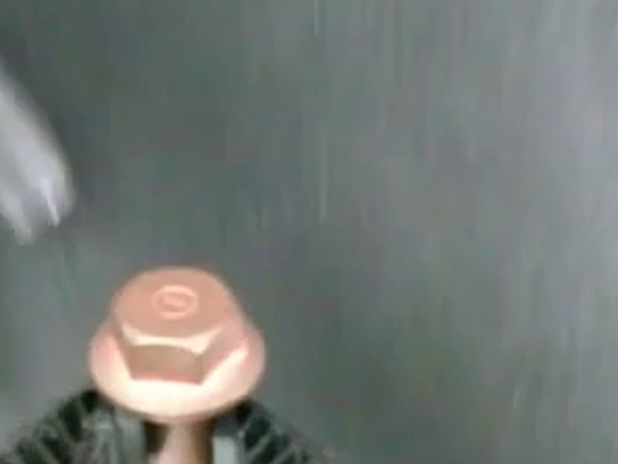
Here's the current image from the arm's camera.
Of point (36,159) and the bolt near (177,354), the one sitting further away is point (36,159).
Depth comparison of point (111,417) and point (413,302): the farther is point (413,302).
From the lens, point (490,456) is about 20.6 cm away.
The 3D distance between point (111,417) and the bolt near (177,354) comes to 1.3 cm.
